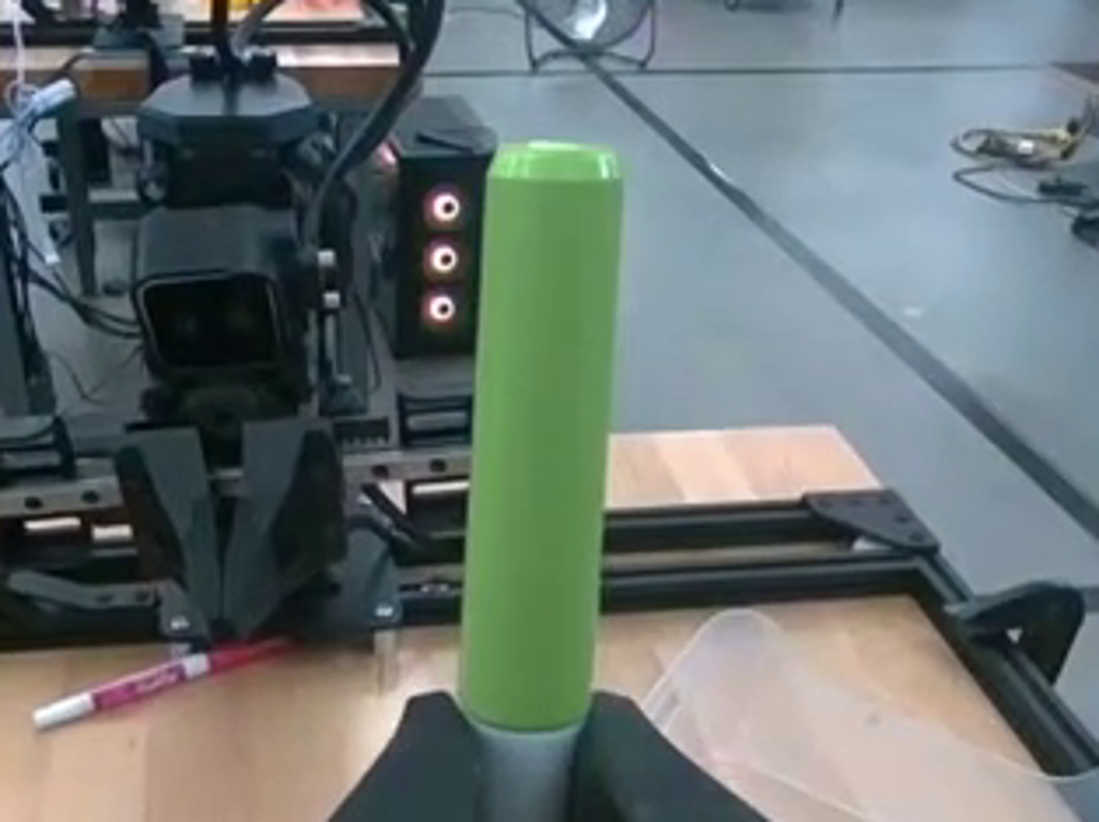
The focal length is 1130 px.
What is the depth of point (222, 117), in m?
0.399
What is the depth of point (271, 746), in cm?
55.7
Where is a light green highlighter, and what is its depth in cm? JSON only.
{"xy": [551, 183], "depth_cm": 8.7}
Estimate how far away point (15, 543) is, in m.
0.420
